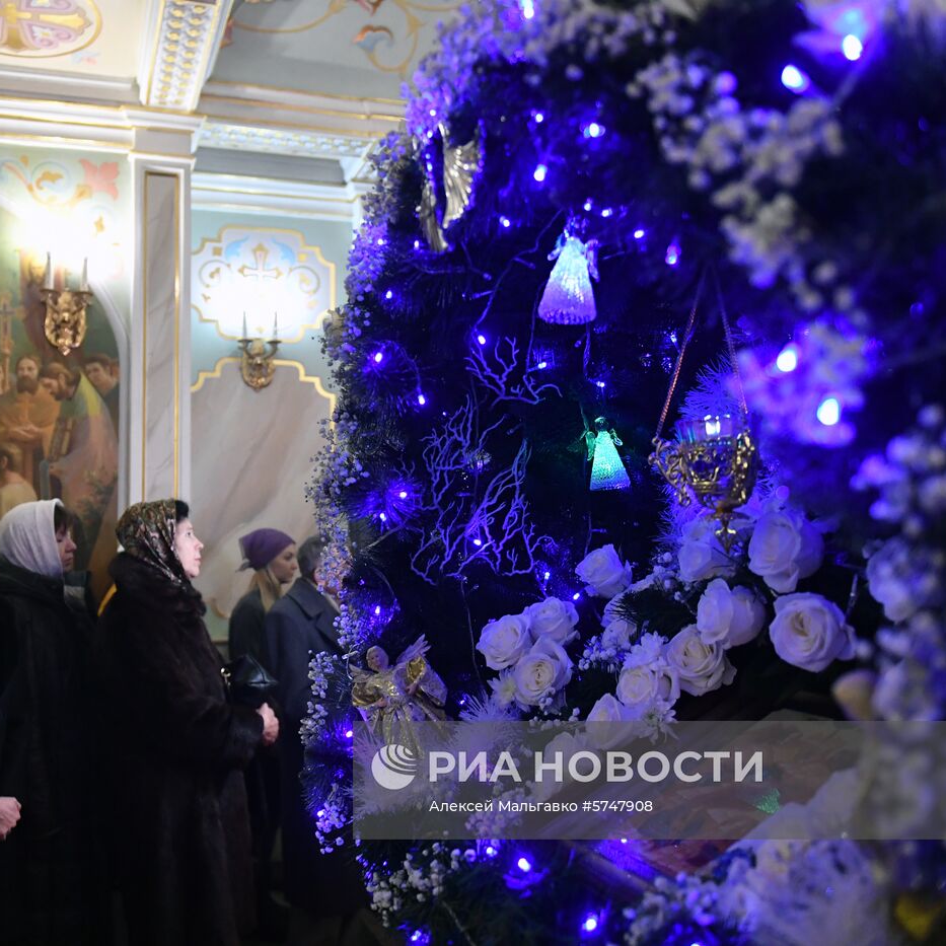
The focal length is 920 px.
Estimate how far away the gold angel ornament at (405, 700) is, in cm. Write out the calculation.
Endpoints: (417, 639), (417, 751)
Physical span: about 23.7 cm
Span in pixels = 751 - 639 = 112 px
Depth = focal length * physical span / span in pixels = 920 * 23.7 / 112 = 194.7 cm
